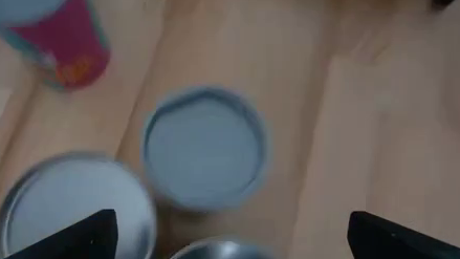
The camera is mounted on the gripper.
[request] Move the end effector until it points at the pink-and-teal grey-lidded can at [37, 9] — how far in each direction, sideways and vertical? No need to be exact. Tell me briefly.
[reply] 104 mm left and 74 mm up, roughly.
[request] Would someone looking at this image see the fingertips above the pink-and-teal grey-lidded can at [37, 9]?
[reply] No.
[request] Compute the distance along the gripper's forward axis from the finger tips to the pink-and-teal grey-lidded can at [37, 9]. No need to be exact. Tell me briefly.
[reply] Estimated 105 mm.
